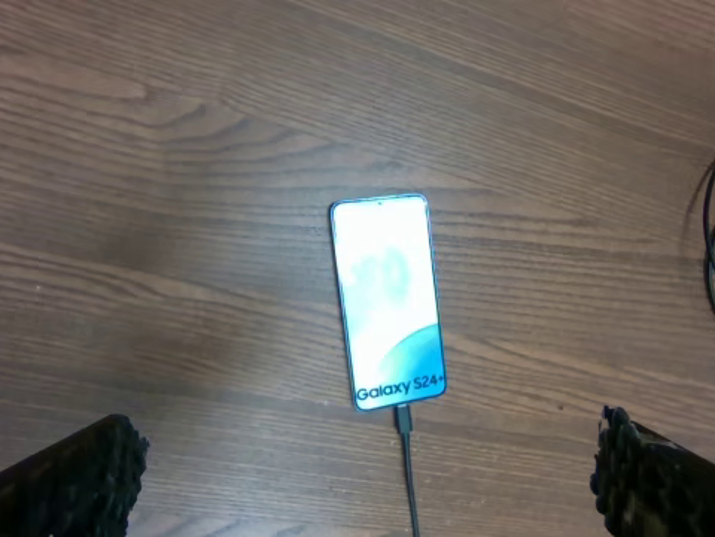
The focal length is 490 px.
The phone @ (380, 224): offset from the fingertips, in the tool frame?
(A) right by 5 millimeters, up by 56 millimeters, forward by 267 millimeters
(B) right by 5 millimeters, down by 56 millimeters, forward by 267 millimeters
(B)
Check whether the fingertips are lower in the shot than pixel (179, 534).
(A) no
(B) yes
(A)
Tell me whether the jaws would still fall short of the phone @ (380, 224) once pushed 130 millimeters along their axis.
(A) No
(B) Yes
(B)
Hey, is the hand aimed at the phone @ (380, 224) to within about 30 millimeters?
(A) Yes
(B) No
(B)
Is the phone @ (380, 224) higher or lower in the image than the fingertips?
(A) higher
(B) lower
(A)
